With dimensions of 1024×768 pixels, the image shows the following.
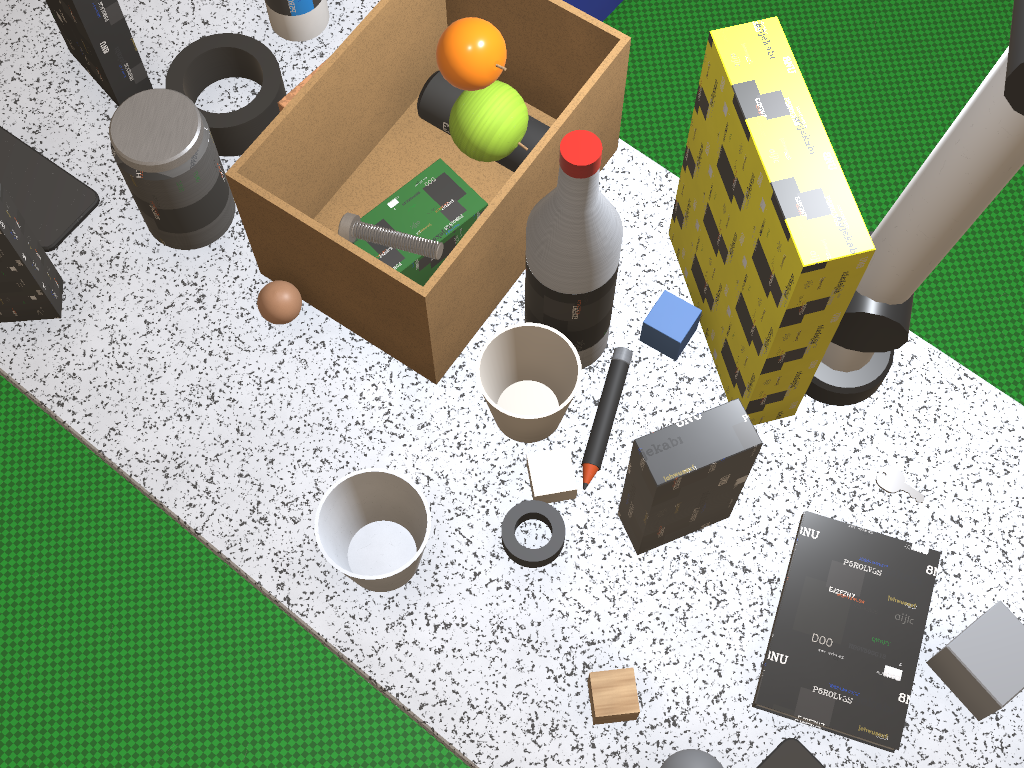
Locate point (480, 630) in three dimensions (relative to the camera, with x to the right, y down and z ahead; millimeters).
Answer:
(-26, 204, 1133)

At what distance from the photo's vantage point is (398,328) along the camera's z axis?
3.812ft

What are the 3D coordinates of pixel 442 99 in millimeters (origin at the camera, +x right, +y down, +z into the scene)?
(-65, -266, 1282)

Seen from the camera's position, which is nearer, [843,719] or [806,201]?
[806,201]

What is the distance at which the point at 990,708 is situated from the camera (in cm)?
106.7

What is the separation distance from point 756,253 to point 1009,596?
1.240ft

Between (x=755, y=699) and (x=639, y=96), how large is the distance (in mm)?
1569

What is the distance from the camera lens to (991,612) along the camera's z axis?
1077 millimetres

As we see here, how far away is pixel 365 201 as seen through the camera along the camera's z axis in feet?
4.249

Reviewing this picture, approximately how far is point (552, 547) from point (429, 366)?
0.628 feet

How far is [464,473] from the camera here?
1189 mm

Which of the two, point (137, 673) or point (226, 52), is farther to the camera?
point (137, 673)

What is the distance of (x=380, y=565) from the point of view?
45.34 inches

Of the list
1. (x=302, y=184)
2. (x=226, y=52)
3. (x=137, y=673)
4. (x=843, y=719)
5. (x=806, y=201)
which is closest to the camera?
(x=806, y=201)

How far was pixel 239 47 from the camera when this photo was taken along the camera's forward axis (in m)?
1.312

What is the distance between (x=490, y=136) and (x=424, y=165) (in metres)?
0.127

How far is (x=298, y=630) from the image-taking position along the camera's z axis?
207.5 centimetres
